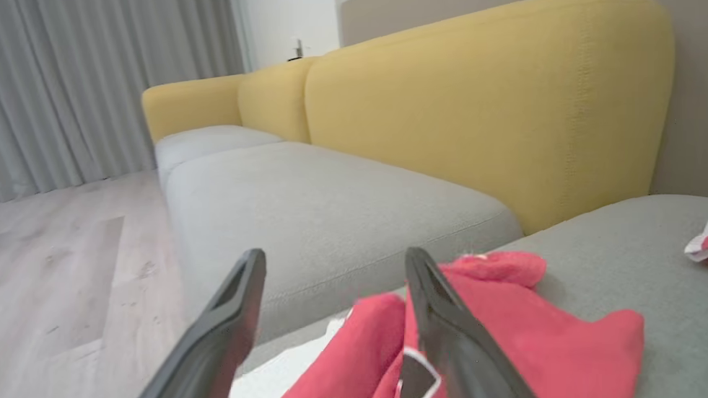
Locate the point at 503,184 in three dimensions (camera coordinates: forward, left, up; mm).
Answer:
(704, -289, 27)

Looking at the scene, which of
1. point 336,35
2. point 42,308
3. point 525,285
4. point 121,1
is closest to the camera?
point 525,285

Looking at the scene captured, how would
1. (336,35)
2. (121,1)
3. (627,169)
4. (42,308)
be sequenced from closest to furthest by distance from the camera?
(627,169) < (42,308) < (336,35) < (121,1)

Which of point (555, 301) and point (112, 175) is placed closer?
point (555, 301)

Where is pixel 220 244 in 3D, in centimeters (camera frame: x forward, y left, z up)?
(55.9, 21.7, -7.4)

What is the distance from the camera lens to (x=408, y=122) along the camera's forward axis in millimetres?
922

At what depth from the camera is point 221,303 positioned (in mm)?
83

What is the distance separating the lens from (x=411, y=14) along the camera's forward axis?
128.3cm

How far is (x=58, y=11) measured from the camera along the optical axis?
8.323ft

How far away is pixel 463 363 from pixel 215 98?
2.647 meters

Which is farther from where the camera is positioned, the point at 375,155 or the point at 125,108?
the point at 125,108

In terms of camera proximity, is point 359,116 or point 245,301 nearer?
point 245,301

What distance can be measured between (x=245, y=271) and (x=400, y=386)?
0.132 m

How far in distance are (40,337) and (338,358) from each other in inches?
46.19

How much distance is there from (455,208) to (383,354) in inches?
16.81

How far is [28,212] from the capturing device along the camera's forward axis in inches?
85.11

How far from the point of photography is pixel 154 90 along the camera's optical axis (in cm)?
232.9

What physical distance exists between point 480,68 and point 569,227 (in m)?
0.371

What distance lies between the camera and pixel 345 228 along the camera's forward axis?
54.8 cm

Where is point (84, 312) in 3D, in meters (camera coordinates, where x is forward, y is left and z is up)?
(1.004, 0.835, -0.350)

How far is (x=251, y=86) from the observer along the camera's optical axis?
209.9cm

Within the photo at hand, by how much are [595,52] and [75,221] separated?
7.783 feet

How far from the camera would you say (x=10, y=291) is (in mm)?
1173
